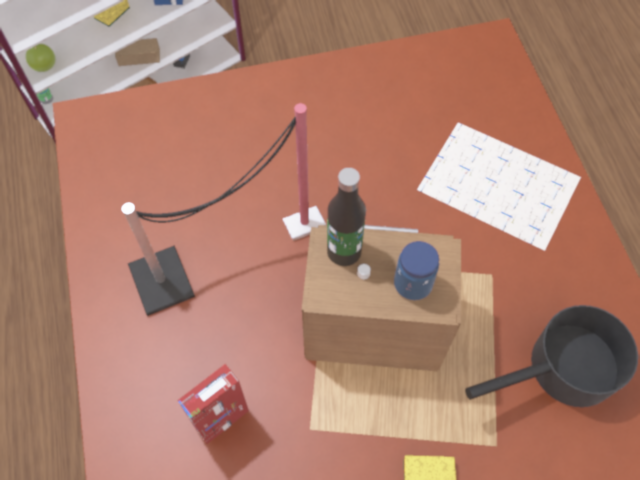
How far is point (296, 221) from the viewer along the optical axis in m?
1.52

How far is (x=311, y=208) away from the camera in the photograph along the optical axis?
5.043ft

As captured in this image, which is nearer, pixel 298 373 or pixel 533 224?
pixel 298 373

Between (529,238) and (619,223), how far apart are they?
91.1 centimetres

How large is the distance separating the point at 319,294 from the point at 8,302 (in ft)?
4.38

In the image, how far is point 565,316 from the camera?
4.518ft

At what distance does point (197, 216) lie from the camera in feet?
5.07

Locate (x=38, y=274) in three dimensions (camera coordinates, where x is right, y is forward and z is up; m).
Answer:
(-0.856, 2.192, -0.105)

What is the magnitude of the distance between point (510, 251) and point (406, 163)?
30.1 cm

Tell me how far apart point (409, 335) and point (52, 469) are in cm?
119.6

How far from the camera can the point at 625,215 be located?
7.514 ft

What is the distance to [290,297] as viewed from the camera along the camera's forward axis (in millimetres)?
1456

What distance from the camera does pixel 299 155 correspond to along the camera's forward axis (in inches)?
50.90

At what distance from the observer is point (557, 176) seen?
5.227ft

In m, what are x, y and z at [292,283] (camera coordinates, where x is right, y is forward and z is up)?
(-0.056, 1.471, -0.089)

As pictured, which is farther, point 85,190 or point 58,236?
point 58,236

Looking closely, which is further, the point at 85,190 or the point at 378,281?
the point at 85,190
